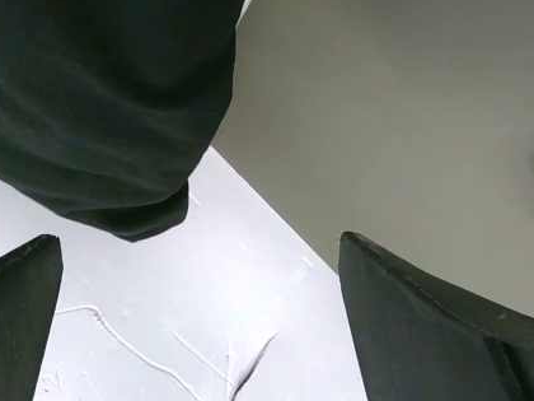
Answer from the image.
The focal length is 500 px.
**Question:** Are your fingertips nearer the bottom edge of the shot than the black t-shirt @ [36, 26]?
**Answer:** yes

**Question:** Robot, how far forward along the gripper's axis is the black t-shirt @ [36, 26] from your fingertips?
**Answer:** 0.027 m

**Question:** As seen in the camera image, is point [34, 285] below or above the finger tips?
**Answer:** below

